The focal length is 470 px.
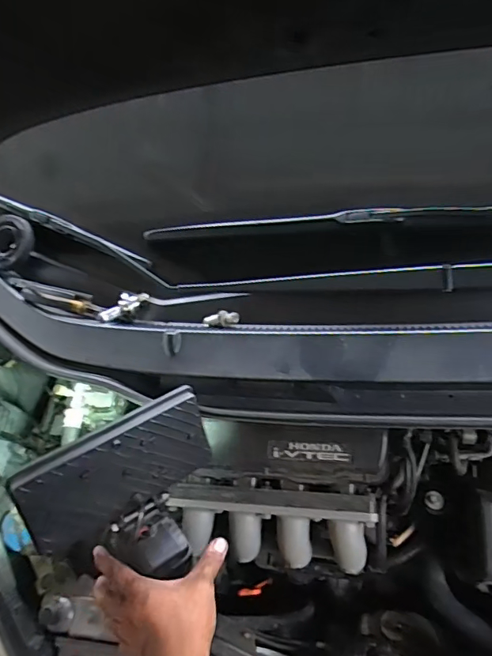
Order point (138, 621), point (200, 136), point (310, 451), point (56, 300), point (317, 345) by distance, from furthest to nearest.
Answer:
point (200, 136) → point (56, 300) → point (310, 451) → point (317, 345) → point (138, 621)

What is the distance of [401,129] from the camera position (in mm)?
808

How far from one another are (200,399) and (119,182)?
0.424 metres

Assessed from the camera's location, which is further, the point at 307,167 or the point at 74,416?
the point at 307,167

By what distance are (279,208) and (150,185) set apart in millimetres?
243

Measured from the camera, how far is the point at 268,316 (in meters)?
0.650

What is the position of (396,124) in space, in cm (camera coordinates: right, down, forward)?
(25.9, -35.0, 80.9)

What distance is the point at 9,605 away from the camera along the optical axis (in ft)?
2.189

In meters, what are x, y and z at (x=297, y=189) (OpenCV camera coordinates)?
(0.096, -0.257, 0.871)

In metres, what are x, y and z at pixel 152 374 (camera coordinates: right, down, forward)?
(-0.123, 0.061, 0.615)

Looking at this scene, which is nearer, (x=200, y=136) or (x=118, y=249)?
(x=118, y=249)

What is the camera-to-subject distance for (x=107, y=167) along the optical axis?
2.580ft

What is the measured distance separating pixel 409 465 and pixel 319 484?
12.0cm

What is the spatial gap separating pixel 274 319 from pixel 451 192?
1.384 feet

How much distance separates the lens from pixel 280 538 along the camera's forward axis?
25.30 inches

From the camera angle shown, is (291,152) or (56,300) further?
(291,152)

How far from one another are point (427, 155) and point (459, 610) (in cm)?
71.2

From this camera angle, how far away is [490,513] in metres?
0.587

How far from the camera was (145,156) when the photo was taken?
2.586 ft

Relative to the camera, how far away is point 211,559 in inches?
20.64

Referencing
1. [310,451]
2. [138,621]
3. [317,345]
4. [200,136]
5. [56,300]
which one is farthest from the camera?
[200,136]

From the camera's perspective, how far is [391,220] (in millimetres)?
604

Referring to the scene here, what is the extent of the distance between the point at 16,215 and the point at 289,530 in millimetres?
639
